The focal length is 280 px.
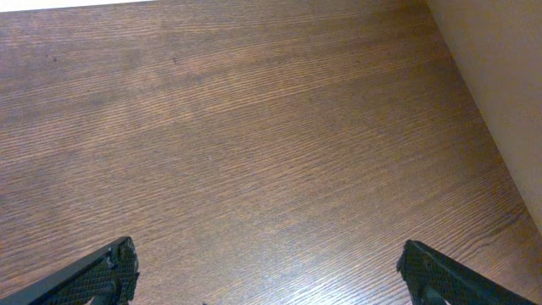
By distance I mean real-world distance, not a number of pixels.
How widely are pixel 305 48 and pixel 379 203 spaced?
0.221 m

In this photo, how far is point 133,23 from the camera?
0.303m

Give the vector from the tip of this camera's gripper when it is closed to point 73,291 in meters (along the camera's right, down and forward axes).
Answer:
(-0.046, -0.001, -0.030)

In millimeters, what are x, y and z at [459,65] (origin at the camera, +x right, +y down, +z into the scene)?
(316, -142, 450)

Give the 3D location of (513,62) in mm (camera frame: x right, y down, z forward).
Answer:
(347, -126, 386)

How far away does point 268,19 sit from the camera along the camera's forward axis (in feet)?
1.183

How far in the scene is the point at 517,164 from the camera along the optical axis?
410 mm

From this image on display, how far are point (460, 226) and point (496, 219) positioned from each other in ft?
0.238

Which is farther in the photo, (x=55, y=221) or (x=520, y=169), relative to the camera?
(x=520, y=169)

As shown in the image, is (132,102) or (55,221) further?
(132,102)

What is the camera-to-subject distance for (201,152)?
0.287 m

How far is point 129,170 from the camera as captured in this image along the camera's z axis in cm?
26.2

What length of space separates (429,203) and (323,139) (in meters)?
0.169

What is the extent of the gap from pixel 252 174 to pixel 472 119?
14.59 inches

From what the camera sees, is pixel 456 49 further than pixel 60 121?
Yes

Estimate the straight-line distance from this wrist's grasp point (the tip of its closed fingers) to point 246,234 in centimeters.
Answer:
19.0

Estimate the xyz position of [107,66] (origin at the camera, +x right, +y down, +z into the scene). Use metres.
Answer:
(-0.167, -0.088, 0.282)

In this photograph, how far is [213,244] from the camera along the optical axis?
0.873 ft

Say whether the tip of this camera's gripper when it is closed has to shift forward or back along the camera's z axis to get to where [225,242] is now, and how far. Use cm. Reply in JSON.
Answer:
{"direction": "forward", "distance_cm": 17.5}

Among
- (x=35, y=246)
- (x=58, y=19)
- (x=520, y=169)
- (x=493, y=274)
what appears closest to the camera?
(x=35, y=246)

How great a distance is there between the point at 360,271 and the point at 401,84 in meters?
0.269

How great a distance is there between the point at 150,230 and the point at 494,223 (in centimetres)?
44.8

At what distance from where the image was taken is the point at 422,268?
8.2 centimetres

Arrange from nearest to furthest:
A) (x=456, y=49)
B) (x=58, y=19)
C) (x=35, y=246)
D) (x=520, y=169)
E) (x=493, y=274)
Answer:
(x=35, y=246) → (x=58, y=19) → (x=493, y=274) → (x=520, y=169) → (x=456, y=49)

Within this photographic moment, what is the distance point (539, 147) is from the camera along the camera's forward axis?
382mm

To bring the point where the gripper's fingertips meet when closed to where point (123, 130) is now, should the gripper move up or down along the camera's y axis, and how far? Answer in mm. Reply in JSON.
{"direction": "up", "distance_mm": 55}

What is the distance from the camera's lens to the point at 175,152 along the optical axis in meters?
0.279
